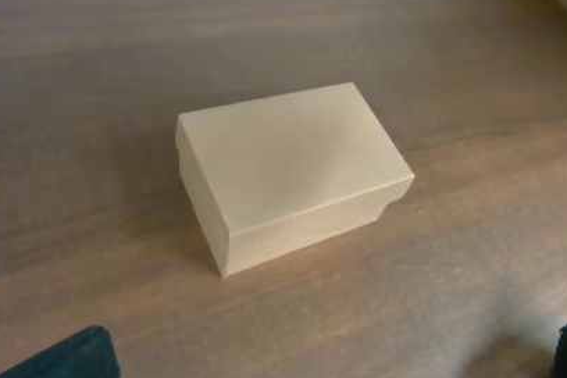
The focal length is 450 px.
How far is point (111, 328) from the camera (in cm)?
39.8
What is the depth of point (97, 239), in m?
0.436
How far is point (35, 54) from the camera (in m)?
0.533
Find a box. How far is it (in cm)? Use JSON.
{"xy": [295, 171], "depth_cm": 41.9}
